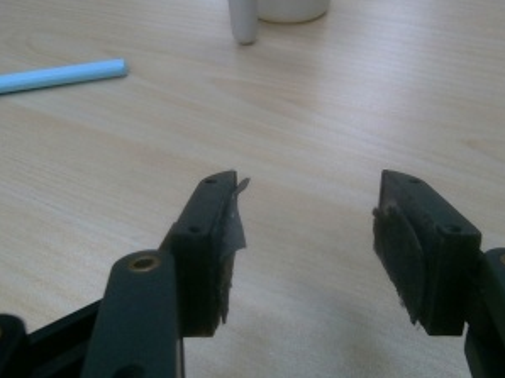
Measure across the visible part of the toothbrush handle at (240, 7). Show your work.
Real span: about 1.7 cm
Edge pixels: (229, 8), (256, 6)
Span in pixels = sqrt((256 - 229)^2 + (8 - 6)^2) = 27 px
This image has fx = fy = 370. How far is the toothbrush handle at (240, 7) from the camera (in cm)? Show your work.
Distance from the camera = focal length * real span / span in pixels = 370 * 1.7 / 27 = 23.3 cm
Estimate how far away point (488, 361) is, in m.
0.06
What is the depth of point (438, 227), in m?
0.07
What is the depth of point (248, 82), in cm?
22.1
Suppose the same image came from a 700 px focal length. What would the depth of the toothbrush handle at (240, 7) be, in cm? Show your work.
Distance from the camera = focal length * real span / span in pixels = 700 * 1.7 / 27 = 44.1 cm
